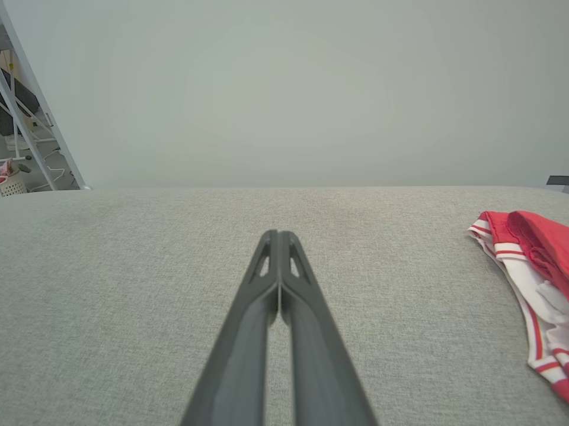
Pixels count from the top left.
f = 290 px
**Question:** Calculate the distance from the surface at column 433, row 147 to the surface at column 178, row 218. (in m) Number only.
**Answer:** 0.499

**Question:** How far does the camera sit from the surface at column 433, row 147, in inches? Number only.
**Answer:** 23.2

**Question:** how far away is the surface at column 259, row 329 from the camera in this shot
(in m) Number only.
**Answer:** 0.070

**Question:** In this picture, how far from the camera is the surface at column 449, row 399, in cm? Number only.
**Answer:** 18.6

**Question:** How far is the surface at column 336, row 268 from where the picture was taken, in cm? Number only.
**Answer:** 28.8

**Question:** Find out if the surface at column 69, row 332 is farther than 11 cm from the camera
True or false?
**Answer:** true

